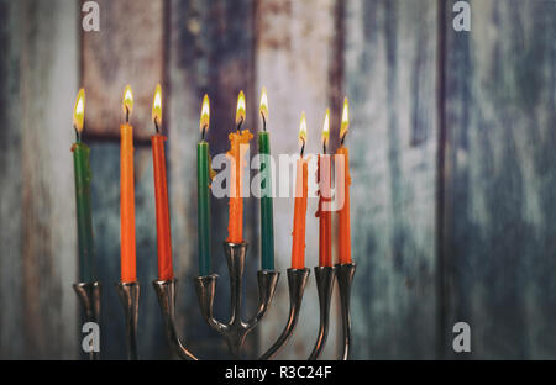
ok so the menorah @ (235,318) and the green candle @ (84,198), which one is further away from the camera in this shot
menorah
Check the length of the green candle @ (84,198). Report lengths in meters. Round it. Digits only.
0.10
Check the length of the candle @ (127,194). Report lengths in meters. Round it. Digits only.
0.11
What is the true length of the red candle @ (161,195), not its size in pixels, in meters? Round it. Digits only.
0.11
